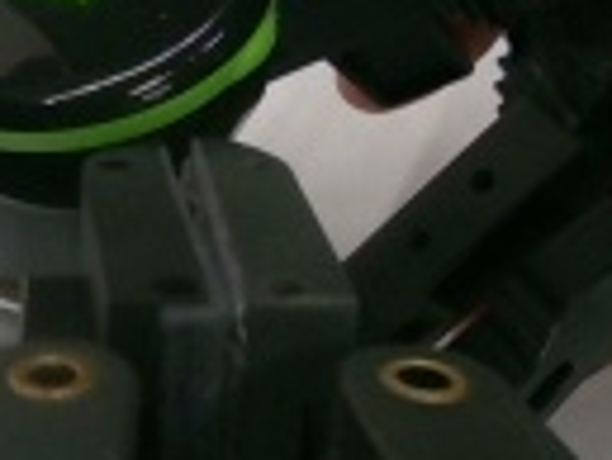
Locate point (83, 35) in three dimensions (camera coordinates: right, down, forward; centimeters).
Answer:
(-2.2, -1.9, 9.9)

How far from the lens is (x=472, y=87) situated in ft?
0.880

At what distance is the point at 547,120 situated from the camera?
0.418 feet

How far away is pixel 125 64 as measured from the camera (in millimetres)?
97

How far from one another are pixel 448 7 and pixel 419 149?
0.099 meters

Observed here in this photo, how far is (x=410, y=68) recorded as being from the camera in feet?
0.587

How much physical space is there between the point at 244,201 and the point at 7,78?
2.5 centimetres

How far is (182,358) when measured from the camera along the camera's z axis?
80 mm

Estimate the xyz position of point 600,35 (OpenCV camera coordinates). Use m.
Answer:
(0.031, -0.021, 0.122)

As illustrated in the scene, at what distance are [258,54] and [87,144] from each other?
20mm

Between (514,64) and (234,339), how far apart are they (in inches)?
2.64

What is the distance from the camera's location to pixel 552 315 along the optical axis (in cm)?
12.1

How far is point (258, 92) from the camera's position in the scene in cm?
11.0

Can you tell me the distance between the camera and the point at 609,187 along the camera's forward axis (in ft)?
0.431

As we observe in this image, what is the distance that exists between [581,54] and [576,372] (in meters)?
0.037

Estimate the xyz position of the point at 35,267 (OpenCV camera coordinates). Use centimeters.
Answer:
(-3.1, 0.4, 11.4)

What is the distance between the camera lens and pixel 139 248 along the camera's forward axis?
84mm

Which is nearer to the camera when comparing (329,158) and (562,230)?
(562,230)
